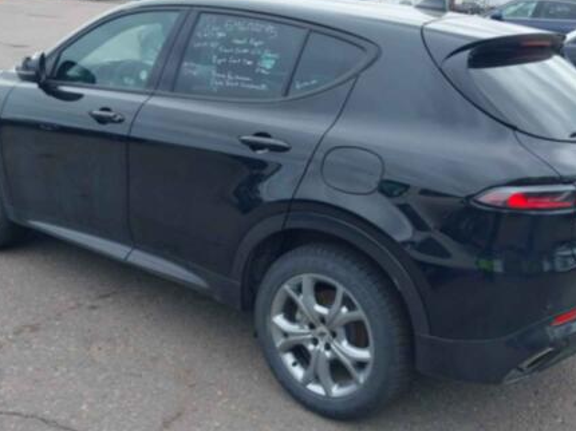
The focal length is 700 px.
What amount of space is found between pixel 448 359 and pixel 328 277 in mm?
566

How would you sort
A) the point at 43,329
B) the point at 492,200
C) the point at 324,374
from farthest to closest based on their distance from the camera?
1. the point at 43,329
2. the point at 324,374
3. the point at 492,200

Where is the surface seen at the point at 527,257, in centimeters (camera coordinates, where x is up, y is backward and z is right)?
(-15, -249, 85)

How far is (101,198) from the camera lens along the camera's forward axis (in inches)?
147

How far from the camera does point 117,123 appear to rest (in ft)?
11.7

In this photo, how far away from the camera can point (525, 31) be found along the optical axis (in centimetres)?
305

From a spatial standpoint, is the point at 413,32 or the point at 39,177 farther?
the point at 39,177

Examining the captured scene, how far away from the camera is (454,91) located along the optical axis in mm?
2703

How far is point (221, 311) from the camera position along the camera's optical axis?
396 centimetres

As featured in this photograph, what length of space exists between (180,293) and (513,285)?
2.18 meters

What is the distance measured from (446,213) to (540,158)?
1.28 feet

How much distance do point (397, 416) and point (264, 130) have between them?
138 centimetres

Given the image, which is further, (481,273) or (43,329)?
(43,329)

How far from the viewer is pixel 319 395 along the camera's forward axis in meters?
3.01

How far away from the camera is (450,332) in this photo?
2.63 meters

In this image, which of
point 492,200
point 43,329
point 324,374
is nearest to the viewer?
point 492,200

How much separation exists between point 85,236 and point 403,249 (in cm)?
204

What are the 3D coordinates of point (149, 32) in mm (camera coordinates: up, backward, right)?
(976, -3692, -740)

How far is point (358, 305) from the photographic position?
2798mm

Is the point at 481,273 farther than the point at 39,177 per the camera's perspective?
No

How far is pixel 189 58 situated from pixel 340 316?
151 cm

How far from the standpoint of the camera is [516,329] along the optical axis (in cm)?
259

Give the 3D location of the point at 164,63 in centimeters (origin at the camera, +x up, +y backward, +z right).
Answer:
(78, -354, -63)
